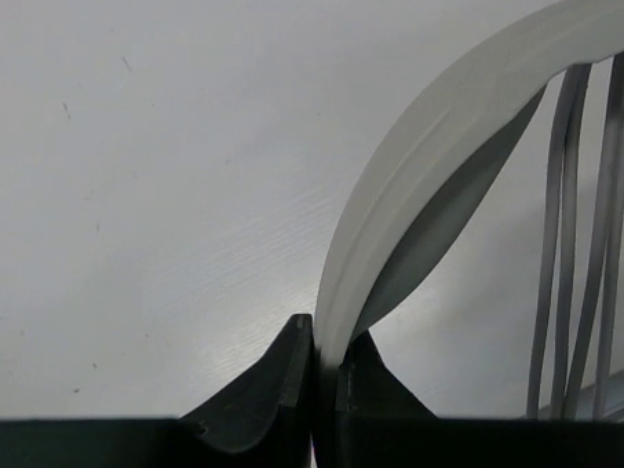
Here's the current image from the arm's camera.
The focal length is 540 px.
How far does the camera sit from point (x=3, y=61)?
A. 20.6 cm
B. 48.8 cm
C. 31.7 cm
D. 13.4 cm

B. 48.8 cm

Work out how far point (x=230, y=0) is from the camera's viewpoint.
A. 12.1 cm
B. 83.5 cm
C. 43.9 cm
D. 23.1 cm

C. 43.9 cm

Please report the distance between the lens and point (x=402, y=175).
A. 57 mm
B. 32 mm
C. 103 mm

C. 103 mm

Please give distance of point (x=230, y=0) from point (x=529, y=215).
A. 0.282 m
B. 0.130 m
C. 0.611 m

A. 0.282 m

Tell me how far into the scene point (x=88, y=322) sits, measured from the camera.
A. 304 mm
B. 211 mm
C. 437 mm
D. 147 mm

C. 437 mm

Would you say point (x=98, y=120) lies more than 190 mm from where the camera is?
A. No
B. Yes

B. Yes

